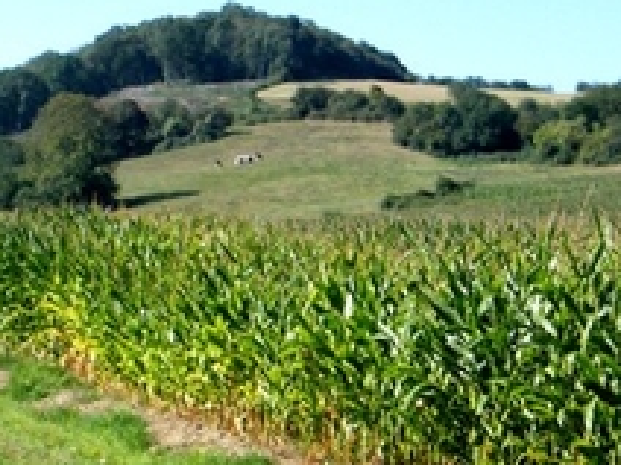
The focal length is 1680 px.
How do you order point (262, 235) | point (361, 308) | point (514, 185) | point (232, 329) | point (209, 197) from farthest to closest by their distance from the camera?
1. point (209, 197)
2. point (514, 185)
3. point (262, 235)
4. point (232, 329)
5. point (361, 308)

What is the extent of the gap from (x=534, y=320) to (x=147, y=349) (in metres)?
7.77

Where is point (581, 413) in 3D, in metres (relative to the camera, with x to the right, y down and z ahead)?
(1.65, 1.11, 10.29)

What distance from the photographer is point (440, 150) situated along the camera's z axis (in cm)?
5220

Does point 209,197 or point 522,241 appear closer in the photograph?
point 522,241

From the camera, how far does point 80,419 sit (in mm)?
17816

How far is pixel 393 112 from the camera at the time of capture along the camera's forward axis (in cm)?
7038

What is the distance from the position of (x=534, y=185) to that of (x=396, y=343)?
2259cm

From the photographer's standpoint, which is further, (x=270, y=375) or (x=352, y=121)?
(x=352, y=121)

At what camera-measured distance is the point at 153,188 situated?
4979 cm

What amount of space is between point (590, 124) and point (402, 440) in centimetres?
3785

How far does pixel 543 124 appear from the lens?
2021 inches

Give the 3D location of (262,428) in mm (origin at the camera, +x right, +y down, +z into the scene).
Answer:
(-445, 1801, 15410)

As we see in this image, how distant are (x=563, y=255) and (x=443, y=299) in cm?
97

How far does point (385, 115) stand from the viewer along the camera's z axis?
2805 inches

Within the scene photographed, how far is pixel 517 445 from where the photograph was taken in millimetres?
11121

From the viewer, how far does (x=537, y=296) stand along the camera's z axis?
10.9 meters

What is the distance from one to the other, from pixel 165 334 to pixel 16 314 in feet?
24.9

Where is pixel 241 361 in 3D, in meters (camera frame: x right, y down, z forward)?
(-0.64, 1.19, 15.50)

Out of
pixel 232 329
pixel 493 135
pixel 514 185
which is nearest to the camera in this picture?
pixel 232 329

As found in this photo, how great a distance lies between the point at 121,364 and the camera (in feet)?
62.1

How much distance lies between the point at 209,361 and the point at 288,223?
3.89 metres

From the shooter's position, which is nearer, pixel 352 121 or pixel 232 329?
pixel 232 329
